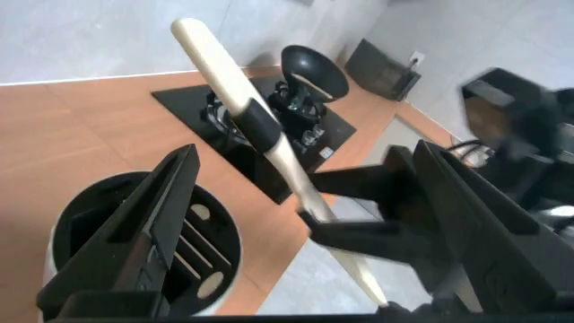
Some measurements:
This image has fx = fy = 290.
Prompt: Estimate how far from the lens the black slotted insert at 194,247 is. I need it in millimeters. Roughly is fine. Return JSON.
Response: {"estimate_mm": 245}

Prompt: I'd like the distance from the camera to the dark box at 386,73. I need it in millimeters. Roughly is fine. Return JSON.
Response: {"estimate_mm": 1586}

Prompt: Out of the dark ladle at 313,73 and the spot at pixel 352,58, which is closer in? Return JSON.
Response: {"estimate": "dark ladle at 313,73"}

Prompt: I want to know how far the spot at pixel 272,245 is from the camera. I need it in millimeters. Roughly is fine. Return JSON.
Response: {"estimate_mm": 566}

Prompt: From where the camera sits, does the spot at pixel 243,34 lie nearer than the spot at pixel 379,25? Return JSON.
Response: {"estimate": true}

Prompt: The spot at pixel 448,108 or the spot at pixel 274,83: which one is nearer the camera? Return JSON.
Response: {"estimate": "spot at pixel 274,83"}

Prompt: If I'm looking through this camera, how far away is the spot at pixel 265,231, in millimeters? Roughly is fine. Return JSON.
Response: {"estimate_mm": 584}

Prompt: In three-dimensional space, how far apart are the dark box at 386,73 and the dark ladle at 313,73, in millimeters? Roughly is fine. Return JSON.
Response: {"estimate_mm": 733}

